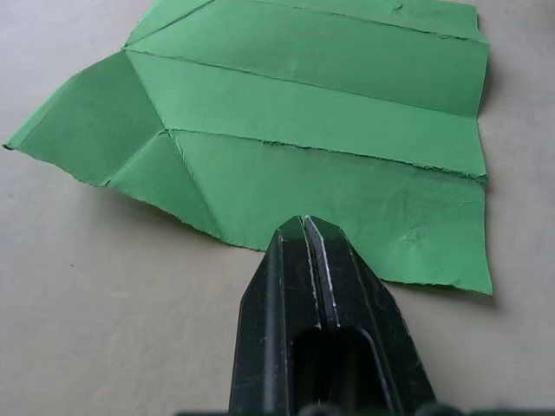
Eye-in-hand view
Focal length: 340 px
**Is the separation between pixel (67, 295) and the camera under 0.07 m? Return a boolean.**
False

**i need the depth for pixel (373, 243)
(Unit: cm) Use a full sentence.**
The depth of pixel (373, 243) is 10.3 cm.

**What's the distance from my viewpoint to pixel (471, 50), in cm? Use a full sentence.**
The camera sees pixel (471, 50) at a depth of 14.4 cm.

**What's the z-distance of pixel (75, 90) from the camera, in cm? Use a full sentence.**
The range from the camera to pixel (75, 90) is 10.9 cm.

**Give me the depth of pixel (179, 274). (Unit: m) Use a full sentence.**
From the viewpoint of this photo, pixel (179, 274) is 0.099 m away.

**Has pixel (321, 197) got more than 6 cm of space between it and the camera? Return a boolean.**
True

